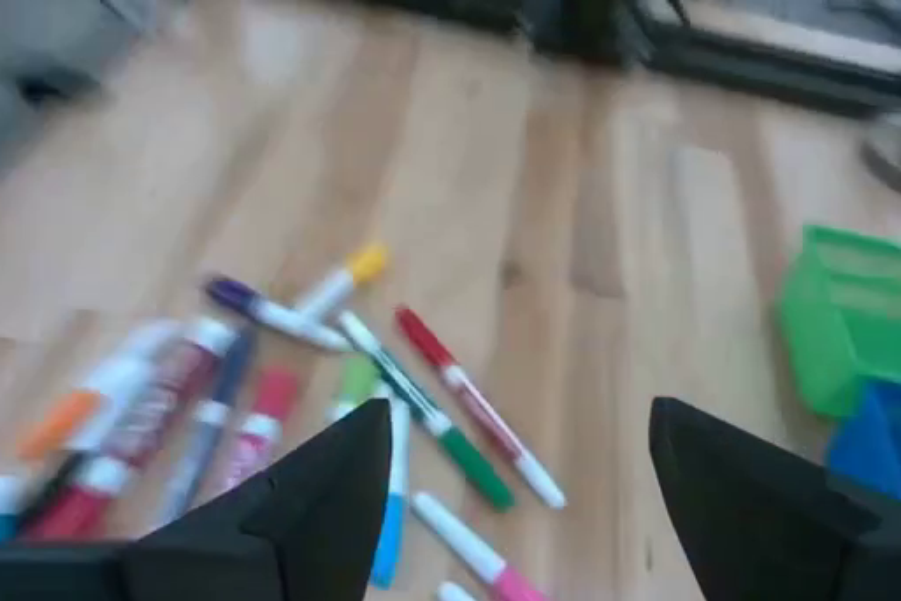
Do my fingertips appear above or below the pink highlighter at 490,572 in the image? above
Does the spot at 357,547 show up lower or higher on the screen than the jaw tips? lower
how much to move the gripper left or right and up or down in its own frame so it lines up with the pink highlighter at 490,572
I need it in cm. 0.1 cm left, then 13.5 cm down
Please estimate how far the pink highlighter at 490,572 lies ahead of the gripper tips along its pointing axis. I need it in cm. 9.9 cm
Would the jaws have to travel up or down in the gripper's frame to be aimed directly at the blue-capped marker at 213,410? down
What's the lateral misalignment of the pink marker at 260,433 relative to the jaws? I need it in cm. 10.9 cm left
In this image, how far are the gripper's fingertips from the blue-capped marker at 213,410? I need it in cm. 21.4 cm
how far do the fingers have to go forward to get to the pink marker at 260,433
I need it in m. 0.137 m
